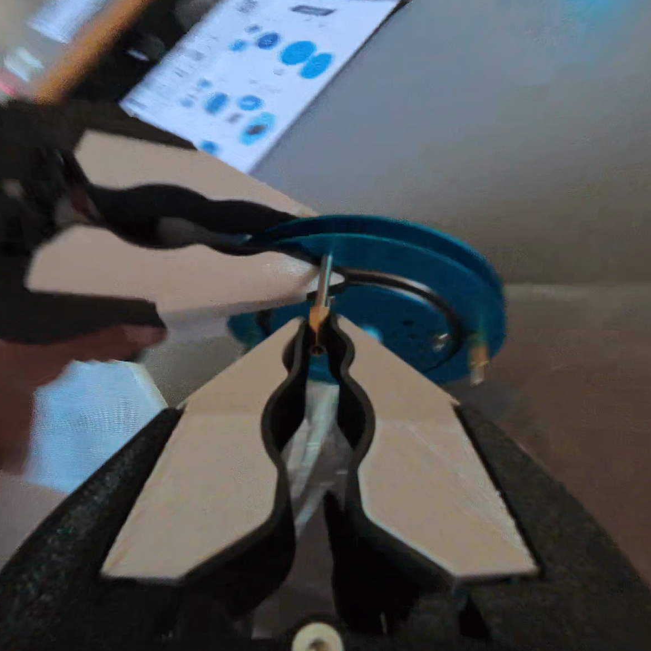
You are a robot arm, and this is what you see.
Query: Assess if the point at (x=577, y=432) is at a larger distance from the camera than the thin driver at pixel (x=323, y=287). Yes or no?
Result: yes
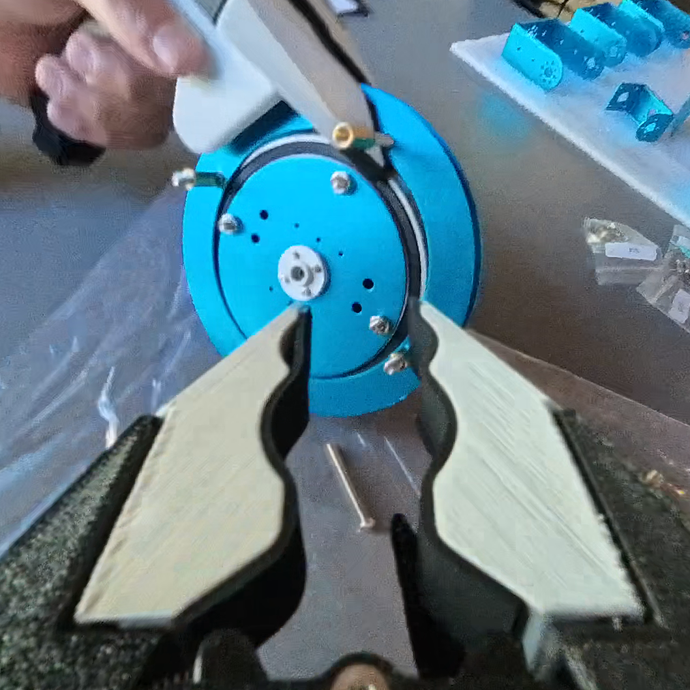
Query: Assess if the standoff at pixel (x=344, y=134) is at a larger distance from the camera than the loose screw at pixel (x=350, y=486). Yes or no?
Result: no
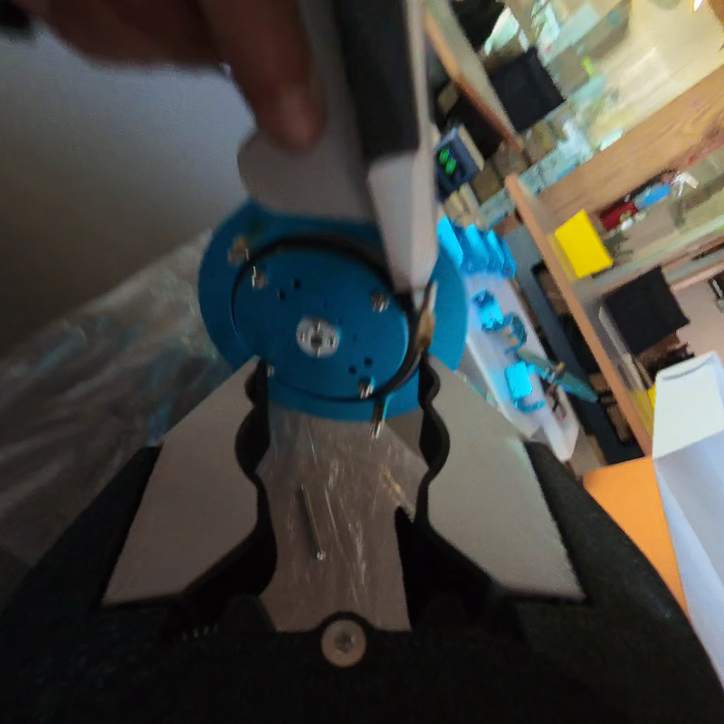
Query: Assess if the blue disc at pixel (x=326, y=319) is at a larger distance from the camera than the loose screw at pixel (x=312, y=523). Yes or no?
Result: no
